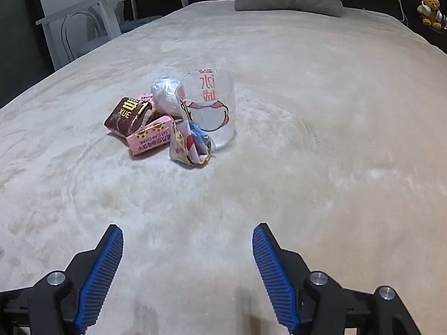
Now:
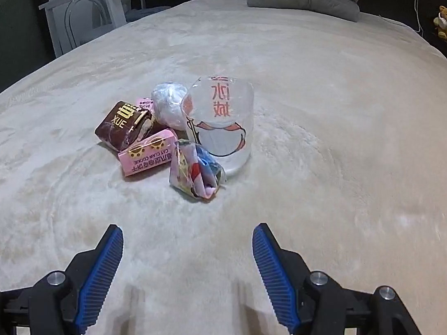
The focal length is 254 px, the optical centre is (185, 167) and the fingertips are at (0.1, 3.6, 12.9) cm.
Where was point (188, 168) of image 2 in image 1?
[184, 140]
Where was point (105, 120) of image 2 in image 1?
[112, 113]
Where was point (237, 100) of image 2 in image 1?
[219, 84]
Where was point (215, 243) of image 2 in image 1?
[209, 193]
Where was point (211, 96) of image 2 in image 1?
[200, 86]
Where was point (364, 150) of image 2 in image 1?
[335, 120]
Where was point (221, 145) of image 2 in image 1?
[209, 121]
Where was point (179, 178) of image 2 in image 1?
[177, 150]
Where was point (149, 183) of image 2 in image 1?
[153, 160]
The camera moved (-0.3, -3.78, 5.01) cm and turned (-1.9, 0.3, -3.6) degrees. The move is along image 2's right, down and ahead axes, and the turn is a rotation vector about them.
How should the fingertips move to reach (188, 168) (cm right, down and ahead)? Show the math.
Same point in image 1: (184, 140)
Lens distortion: small
Without the rotation = (184, 140) rotated by (1.9, -0.3, 3.6) degrees = (185, 131)
Disparity in y = 131 - 168 = -37 px
Pixels from centre = 131 - 167 = -36 px
Depth = (focal length × move down - pixels from centre × move ahead) / disparity = (254 × (-3.78) - (-36) × 5.01) / (-37) = (-960.12 - (-180.36)) / (-37) = -779.76 / (-37) = 21.1 cm
Right of the camera = (x - centre x) × depth / focal length = (188 - 185) × 21.1 / 254 = 0.2 cm
Down from the camera = (y - centre y) × depth / focal length = (168 - 167) × 21.1 / 254 = 0.1 cm
Offset = (right, down, depth) - fingertips = (0.2, 0.1, 21.1) - (0.1, 3.6, 12.9) = (0.1, -3.5, 8.2) cm
Would the fingertips close on that exact spot? no
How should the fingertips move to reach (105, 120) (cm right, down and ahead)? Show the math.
Same point in image 1: (112, 113)
Lens distortion: small
Without the rotation = (112, 113) rotated by (1.9, -0.3, 3.6) degrees = (114, 99)
Disparity in y = 99 - 120 = -21 px
Pixels from centre = 99 - 167 = -68 px
Depth = (focal length × move down - pixels from centre × move ahead) / disparity = (254 × (-3.78) - (-68) × 5.01) / (-21) = (-960.12 - (-340.68)) / (-21) = -619.44 / (-21) = 29.5 cm
Right of the camera ≈ -9.8 cm
Down from the camera ≈ -5.7 cm
Offset = (right, down, depth) - fingertips = (-9.8, -5.7, 29.5) - (0.1, 3.6, 12.9) = (-9.9, -9.3, 16.6) cm
Would the fingertips close on that exact spot? no
